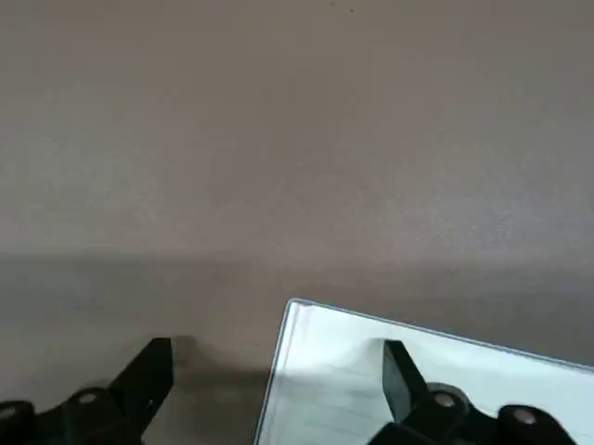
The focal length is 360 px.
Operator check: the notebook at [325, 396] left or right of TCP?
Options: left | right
right
